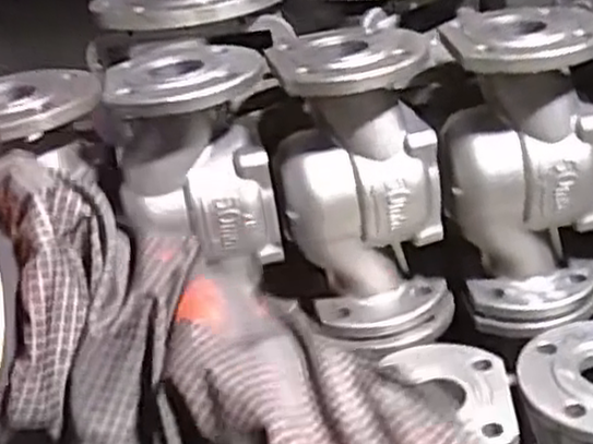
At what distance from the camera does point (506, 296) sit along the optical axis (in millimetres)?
807

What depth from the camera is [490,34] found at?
0.721 metres

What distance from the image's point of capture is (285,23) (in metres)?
0.855

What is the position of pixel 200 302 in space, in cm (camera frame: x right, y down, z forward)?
(-3.3, 2.8, 28.6)

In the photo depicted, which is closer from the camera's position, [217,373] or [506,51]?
[217,373]

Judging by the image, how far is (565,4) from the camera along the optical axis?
2.617 ft

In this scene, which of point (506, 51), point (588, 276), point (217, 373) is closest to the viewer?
point (217, 373)

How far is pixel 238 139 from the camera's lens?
0.778 m

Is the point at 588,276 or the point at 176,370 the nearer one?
the point at 176,370

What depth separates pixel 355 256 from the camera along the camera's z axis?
792 millimetres

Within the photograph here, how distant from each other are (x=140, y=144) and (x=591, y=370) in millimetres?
477

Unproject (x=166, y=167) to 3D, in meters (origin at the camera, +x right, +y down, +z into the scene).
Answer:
(-0.119, -0.050, 0.756)

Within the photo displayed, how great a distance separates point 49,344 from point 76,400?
0.022 metres

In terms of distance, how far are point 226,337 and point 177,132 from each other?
1.701 feet

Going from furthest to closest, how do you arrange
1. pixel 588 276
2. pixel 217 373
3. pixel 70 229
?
1. pixel 588 276
2. pixel 70 229
3. pixel 217 373

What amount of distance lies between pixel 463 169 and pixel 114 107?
317 millimetres

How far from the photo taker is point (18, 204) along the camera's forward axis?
11.09 inches

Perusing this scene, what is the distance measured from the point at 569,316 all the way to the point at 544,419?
0.472 ft

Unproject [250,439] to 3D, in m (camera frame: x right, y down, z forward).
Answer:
(-0.014, 0.065, 0.244)

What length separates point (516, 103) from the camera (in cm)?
70.9

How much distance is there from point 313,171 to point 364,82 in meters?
0.116

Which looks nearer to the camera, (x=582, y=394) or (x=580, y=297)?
(x=582, y=394)

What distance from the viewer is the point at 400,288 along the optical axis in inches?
33.40
